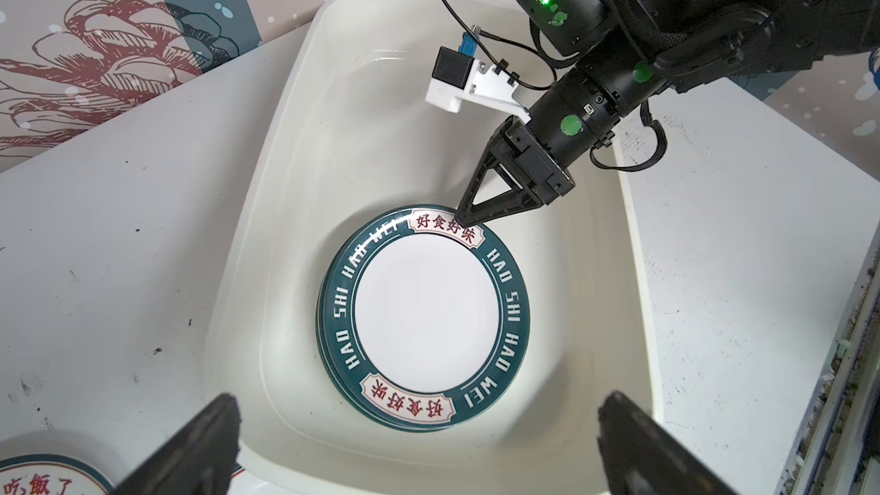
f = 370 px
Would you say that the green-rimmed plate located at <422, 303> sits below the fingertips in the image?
No

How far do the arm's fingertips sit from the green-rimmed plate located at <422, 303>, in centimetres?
About 25.2 cm

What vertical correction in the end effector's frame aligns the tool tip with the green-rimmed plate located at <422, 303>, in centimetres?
14.7 cm down

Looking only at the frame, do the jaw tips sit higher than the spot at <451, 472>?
Yes

